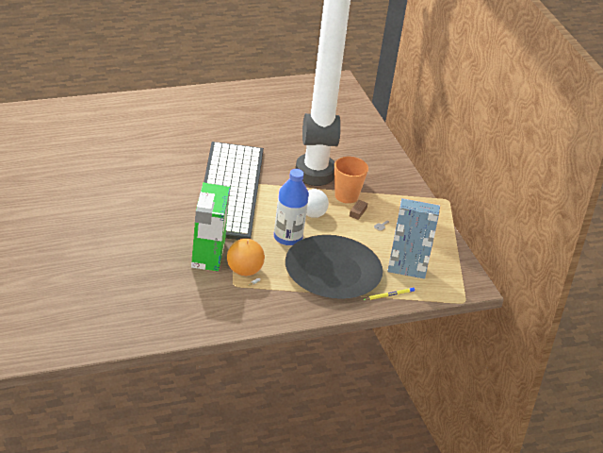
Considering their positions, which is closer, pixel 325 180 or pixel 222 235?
pixel 222 235

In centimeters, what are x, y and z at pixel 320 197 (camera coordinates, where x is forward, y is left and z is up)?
(321.8, -4.5, 6.7)

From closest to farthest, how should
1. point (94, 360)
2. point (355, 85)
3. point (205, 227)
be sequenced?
point (94, 360) < point (205, 227) < point (355, 85)

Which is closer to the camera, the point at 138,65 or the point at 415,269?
the point at 415,269

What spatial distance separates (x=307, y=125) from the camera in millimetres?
3271

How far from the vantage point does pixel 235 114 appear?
356.1 cm

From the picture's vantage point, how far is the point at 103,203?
126.47 inches

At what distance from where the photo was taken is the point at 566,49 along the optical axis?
2.99m

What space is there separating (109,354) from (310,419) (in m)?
1.22

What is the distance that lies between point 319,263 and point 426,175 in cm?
73.6

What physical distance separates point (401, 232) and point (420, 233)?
4.2 cm

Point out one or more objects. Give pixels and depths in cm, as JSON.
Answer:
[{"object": "block", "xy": [358, 209], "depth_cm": 327.2}, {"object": "bottle", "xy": [291, 209], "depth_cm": 310.2}]

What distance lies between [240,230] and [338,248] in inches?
8.96

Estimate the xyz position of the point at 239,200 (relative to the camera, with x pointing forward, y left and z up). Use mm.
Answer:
(3249, 145, 61)

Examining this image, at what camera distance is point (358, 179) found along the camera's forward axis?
326.4 cm

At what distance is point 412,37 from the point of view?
3.73 m

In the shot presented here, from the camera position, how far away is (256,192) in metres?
3.29

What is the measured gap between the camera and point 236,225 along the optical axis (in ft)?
10.42
